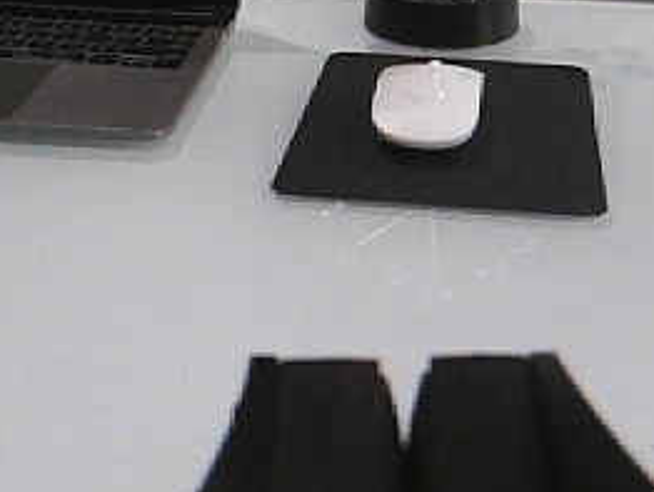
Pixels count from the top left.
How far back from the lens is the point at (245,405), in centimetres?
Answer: about 11.2 centimetres
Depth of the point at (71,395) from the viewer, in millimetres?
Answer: about 456 millimetres
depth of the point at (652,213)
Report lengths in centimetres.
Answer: about 58.4 centimetres
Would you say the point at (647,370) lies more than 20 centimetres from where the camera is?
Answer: yes
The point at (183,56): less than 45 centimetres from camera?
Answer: no
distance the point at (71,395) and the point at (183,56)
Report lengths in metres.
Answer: about 0.326 metres
